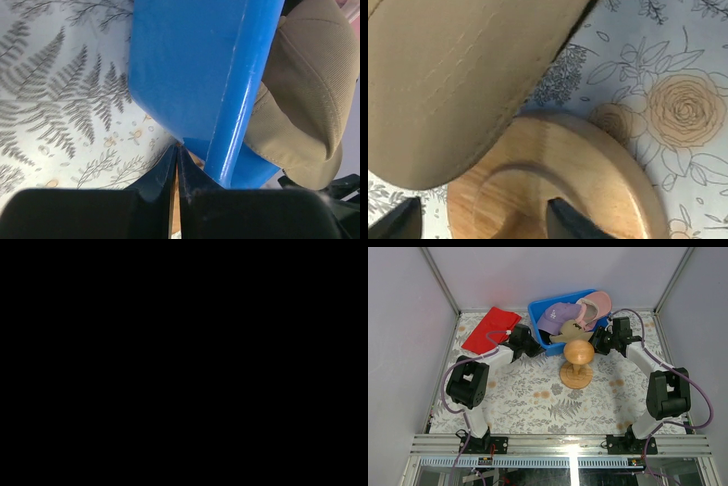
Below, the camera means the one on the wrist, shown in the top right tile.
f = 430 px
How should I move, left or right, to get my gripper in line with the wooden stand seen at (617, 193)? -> Right.
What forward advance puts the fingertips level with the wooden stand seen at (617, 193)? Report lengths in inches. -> 2.0 in.
